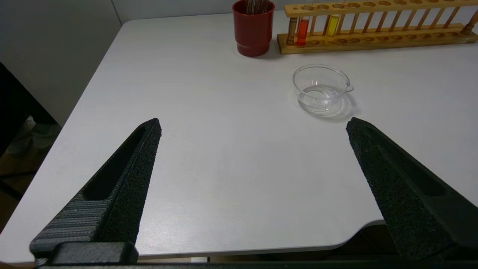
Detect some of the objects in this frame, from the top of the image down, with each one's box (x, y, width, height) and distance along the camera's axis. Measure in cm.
1. red cup: [233, 0, 42, 56]; 46.4 cm
2. wooden test tube rack: [277, 0, 201, 54]; 54.7 cm
3. yellow test tube: [327, 15, 12, 22]; 47.1 cm
4. clear glass dish: [293, 64, 60, 51]; 41.5 cm

